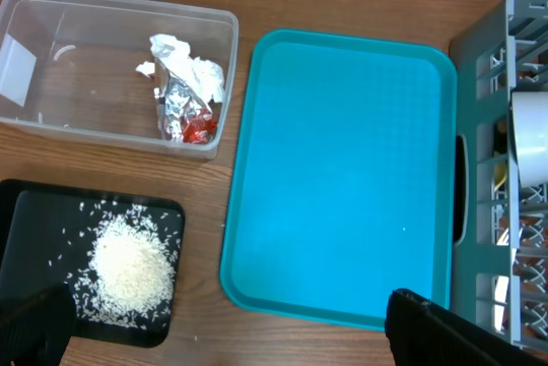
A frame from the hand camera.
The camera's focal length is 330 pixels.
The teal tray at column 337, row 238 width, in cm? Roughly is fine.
Close to 30 centimetres.
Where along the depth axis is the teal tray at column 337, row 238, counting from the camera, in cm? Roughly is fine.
46 centimetres, roughly.
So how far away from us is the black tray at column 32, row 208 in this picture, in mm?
The black tray at column 32, row 208 sits about 478 millimetres away.
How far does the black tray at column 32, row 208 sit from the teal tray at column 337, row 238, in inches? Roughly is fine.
That's roughly 17 inches.
